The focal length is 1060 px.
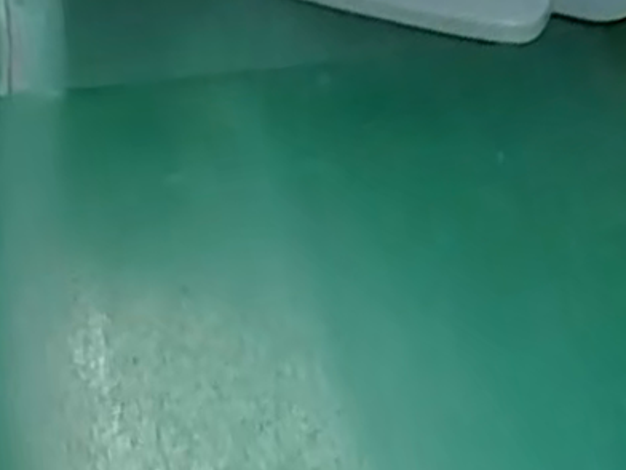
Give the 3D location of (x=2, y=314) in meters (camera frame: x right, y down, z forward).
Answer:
(-0.125, 0.032, 0.441)

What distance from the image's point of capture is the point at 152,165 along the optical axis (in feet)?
1.663

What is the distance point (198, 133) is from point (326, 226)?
79 mm

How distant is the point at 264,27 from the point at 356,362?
0.222m

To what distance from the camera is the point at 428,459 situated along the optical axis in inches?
15.67

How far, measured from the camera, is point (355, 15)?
600mm

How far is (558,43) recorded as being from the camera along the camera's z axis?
586 mm

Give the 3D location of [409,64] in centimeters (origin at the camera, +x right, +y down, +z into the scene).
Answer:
(5.2, -9.1, 56.9)

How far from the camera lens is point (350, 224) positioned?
1.598 feet

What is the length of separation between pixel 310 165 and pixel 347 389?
12.9 centimetres

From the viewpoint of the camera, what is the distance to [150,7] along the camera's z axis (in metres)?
0.583

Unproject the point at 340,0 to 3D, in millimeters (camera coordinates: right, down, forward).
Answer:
(17, -132, 603)

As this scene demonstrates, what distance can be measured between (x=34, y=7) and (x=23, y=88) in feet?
0.236

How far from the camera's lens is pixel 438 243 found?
1.588 feet

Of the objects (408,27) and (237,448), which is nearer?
(237,448)

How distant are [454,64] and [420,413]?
8.95 inches

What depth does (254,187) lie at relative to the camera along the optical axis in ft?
1.622

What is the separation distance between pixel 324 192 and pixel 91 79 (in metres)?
0.135

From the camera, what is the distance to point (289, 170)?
504 mm
